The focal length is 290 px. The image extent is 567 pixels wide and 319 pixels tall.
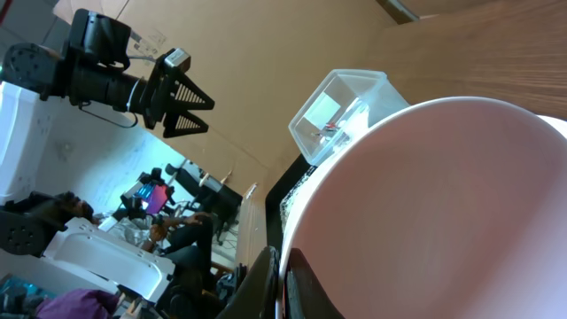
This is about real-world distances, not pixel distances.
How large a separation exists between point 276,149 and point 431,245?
2.941 feet

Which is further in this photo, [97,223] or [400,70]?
[400,70]

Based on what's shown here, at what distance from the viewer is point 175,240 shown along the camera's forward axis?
2008 mm

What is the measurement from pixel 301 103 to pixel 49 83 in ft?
2.348

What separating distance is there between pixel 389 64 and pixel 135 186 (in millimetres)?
2175

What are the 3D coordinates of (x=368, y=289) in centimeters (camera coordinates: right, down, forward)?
(4.2, 6.3, 13.7)

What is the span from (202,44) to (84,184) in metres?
3.645

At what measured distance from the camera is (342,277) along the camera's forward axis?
133 mm

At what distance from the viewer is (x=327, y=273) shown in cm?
13.0

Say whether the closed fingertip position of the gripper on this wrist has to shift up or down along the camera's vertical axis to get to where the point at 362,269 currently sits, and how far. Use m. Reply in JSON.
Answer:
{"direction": "down", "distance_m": 0.018}

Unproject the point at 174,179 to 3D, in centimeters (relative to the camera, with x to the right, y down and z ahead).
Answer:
(-132.3, 26.5, 358.0)

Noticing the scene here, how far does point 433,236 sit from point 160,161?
3955mm

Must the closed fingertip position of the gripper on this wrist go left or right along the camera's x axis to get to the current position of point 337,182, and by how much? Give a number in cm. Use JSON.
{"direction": "right", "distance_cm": 2.5}

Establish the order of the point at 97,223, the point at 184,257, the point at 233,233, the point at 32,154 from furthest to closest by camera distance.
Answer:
1. the point at 233,233
2. the point at 184,257
3. the point at 97,223
4. the point at 32,154

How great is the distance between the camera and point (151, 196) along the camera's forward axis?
2341mm

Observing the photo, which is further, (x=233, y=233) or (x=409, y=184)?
(x=233, y=233)

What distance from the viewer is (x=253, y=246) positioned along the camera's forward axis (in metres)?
0.737

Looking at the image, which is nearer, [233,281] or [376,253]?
[376,253]

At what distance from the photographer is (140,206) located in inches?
91.73

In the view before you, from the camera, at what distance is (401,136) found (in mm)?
126

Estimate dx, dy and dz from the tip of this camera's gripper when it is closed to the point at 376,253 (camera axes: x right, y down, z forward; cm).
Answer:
(4.7, 1.1, 4.4)

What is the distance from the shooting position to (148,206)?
7.733 feet

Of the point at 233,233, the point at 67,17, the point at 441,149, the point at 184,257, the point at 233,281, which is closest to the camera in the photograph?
the point at 441,149

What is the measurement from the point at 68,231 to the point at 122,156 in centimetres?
361.8

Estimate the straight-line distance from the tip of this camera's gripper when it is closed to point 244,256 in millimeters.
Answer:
709

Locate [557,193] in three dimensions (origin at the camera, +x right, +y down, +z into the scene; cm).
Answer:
(12.5, 1.6, 12.9)

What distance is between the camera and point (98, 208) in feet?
12.328
